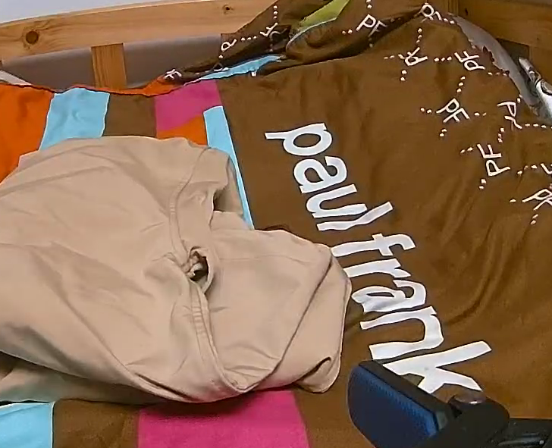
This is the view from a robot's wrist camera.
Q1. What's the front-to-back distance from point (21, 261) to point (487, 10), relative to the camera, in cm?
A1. 41.7 cm

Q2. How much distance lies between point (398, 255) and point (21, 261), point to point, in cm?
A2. 28.9 cm

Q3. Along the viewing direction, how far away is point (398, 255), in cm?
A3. 45.5 cm

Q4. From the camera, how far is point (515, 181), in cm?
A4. 47.4 cm

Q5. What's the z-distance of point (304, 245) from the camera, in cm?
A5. 38.4 cm

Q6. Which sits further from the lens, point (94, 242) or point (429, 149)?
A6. point (429, 149)

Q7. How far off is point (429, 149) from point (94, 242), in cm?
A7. 34.0 cm

